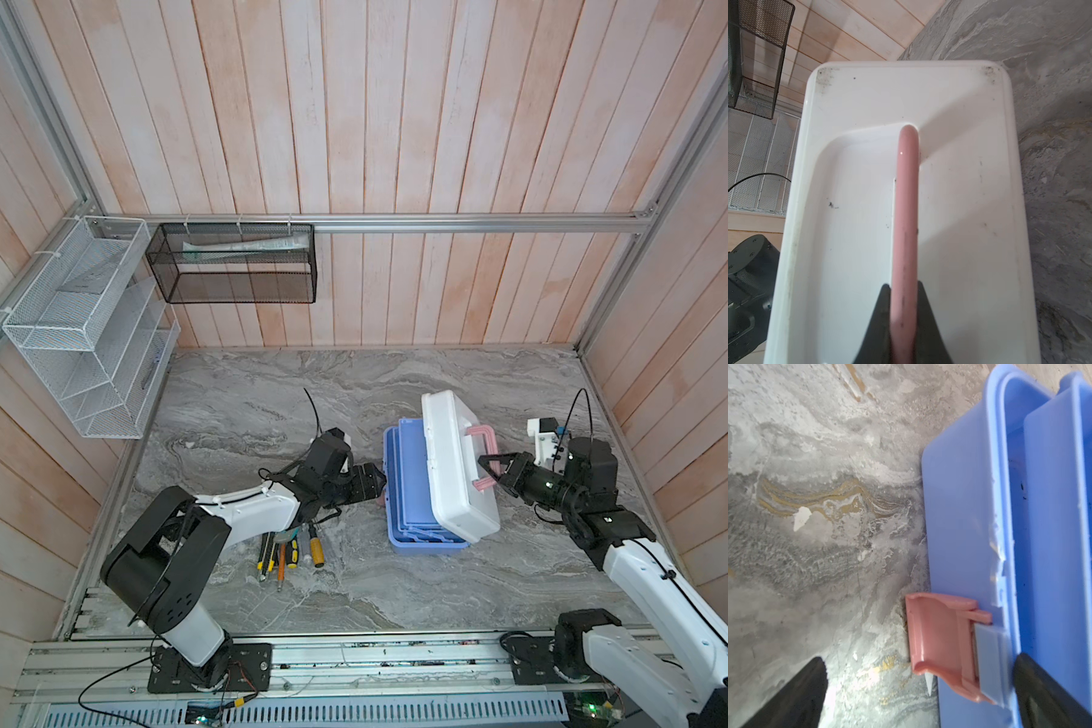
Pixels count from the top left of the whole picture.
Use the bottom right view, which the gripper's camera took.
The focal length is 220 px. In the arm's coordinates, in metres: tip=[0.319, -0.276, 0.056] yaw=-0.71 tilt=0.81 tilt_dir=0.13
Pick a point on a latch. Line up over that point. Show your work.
Latch: at (933, 638)
Where the gripper would land: (871, 638)
Error right in the picture ~ 0.030 m
Error up in the picture ~ 0.000 m
Picture right, in the arm's axes = (cos(yaw), sin(yaw)) = (cos(-0.71), sin(-0.71)) = (0.758, -0.652)
Picture up, in the arm's axes = (-sin(yaw), cos(yaw)) = (0.652, 0.758)
Move = error right * picture right + error up * picture up = 0.030 * (0.758, -0.652) + 0.000 * (0.652, 0.758) = (0.023, -0.020) m
Target = tip + move = (0.319, -0.276) + (0.023, -0.020) = (0.342, -0.296) m
Distance to move = sqrt(0.023**2 + (-0.020)**2) = 0.030 m
Already lined up (within 0.02 m)? 0.030 >= 0.02, so no
